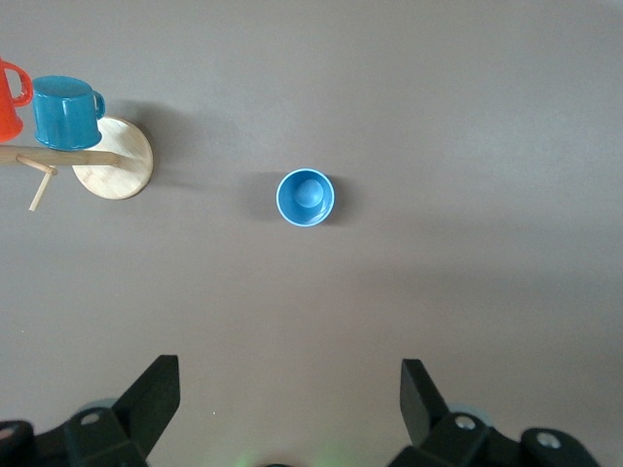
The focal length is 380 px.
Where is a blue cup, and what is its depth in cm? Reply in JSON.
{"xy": [68, 107], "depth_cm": 44.7}
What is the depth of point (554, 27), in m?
0.56
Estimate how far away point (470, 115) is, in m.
0.58
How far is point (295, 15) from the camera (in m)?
0.56
